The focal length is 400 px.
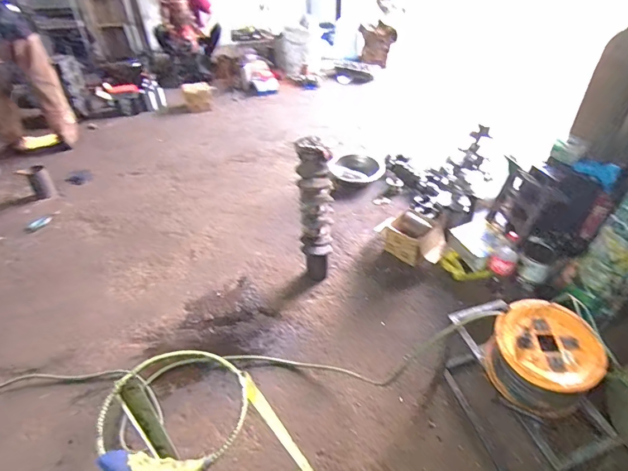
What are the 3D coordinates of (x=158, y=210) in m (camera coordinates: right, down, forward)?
(-0.838, -0.138, 2.243)

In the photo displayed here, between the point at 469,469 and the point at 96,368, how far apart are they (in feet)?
4.828

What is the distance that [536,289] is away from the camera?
1.768 meters

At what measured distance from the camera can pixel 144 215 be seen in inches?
86.42

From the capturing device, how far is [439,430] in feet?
4.739

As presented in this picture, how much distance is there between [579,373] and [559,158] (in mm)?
1246

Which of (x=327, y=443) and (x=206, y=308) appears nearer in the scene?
(x=327, y=443)

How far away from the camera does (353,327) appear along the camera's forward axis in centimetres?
176.9

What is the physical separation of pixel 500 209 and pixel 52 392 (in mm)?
2141

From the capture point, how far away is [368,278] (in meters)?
1.992

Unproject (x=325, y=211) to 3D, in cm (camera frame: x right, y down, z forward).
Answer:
(5.2, -10.0, 169.6)

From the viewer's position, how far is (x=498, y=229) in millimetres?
2041

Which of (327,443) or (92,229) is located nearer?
(327,443)

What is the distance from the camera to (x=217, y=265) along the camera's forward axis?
2.037 meters

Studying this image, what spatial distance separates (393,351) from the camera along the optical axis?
5.470ft

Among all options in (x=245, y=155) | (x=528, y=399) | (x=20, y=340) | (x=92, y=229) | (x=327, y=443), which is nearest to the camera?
(x=528, y=399)

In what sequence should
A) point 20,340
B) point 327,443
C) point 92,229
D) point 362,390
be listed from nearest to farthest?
point 327,443
point 362,390
point 20,340
point 92,229

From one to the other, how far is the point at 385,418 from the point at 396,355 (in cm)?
25.9

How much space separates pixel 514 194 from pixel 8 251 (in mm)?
2496

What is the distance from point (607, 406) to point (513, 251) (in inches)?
28.05

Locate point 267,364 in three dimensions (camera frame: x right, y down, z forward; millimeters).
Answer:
(-182, 515, 1630)

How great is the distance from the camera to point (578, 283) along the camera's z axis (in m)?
1.653

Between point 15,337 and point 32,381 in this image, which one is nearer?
point 32,381
